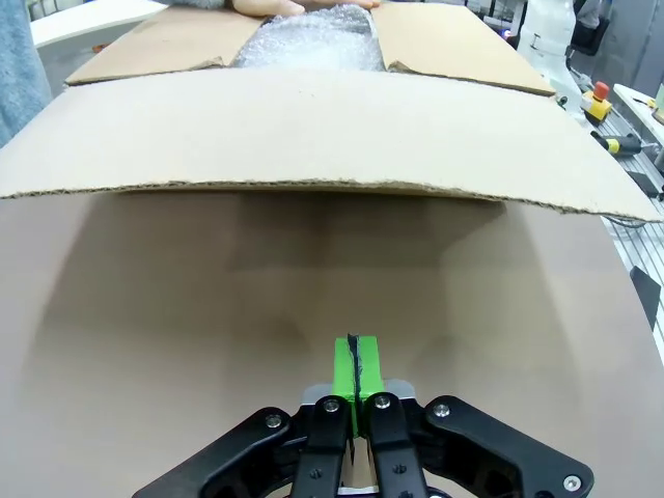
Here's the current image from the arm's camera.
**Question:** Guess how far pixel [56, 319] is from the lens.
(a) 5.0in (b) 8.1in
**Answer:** b

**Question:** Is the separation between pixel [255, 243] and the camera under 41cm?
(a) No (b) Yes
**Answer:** b

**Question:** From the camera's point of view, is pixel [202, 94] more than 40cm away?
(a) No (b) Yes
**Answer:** a

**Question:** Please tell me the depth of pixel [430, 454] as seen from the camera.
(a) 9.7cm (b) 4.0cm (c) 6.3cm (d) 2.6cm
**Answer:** a

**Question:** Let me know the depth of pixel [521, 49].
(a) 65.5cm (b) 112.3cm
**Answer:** a

